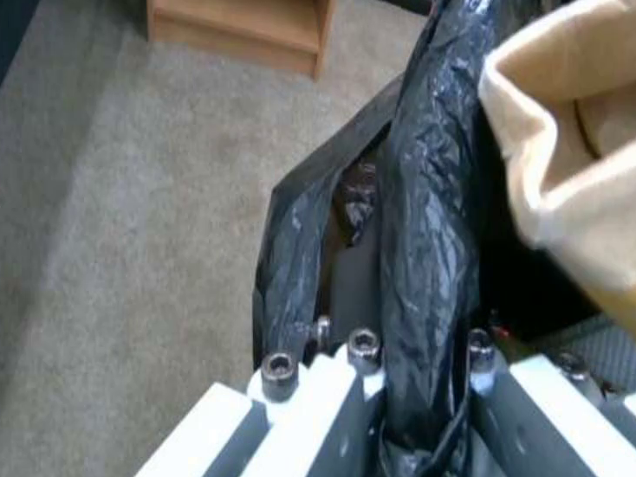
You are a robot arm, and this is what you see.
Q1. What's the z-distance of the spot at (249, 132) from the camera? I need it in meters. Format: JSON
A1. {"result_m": 0.912}

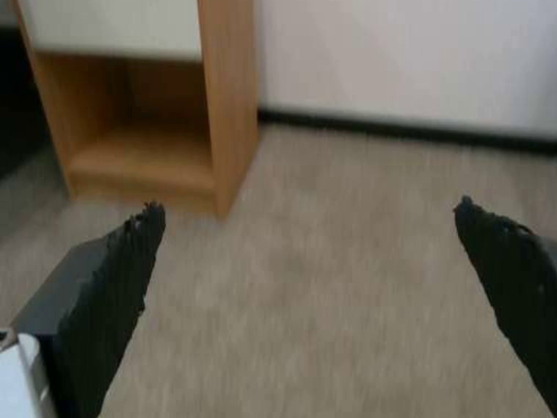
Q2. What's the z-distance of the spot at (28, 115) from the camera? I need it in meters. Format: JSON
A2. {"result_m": 0.942}

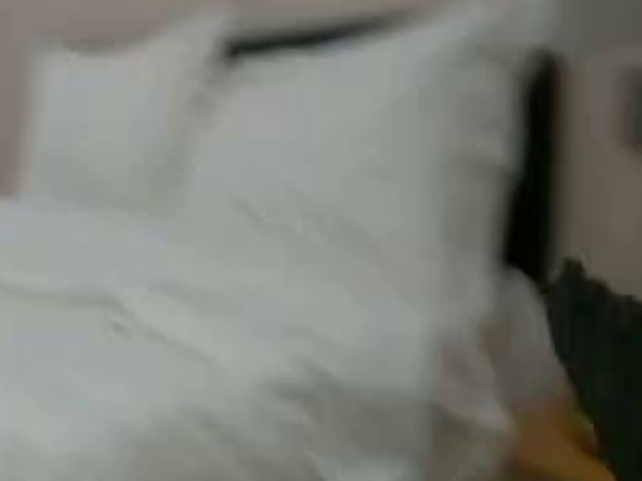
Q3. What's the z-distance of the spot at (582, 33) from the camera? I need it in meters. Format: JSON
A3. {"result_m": 0.935}

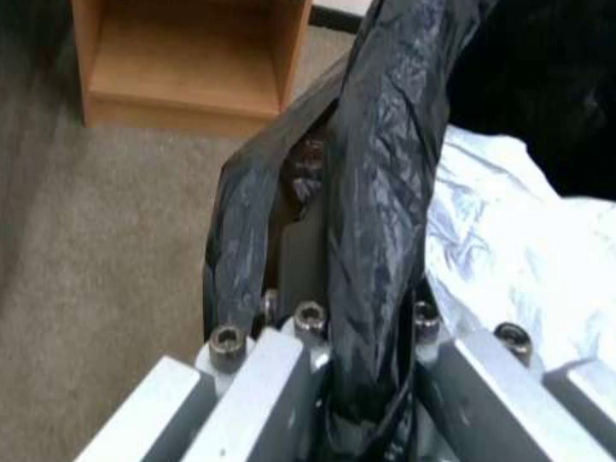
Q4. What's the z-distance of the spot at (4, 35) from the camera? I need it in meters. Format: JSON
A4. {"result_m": 0.820}

